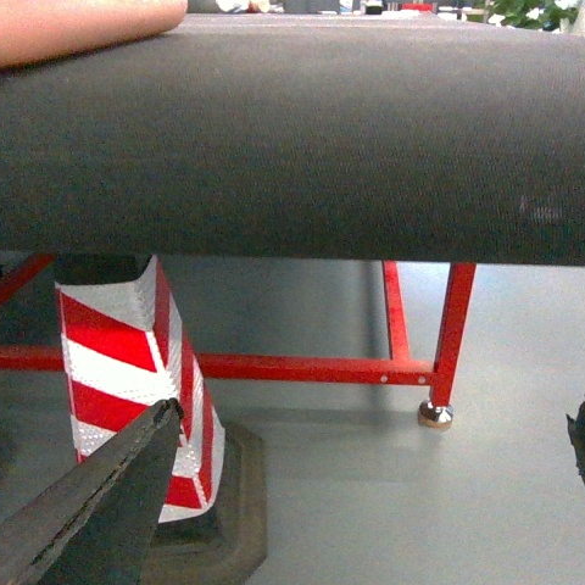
So how long's the red strip @ (x=102, y=334)? Give it in cm. Reply in plain English.
Best guess, 12.2 cm.
